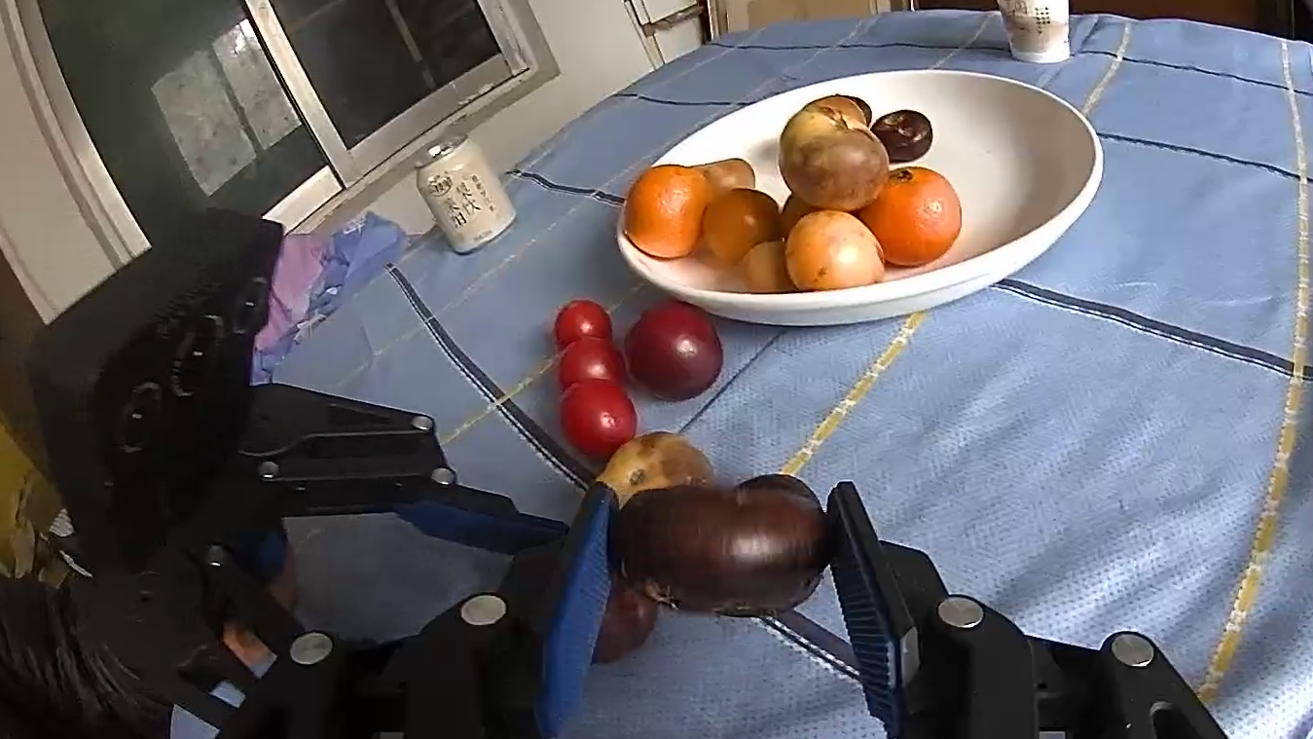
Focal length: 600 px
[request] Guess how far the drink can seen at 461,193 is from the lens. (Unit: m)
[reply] ~0.446 metres
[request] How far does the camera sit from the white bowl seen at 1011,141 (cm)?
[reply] ~30.4 centimetres
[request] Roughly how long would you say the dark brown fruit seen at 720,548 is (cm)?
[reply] ~4.0 centimetres
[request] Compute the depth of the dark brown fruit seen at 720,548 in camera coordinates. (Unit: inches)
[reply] ~4.0 inches
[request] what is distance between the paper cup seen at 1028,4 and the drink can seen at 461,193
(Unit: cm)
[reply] ~48.9 centimetres
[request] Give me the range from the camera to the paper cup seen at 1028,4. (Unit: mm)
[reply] ~382 millimetres
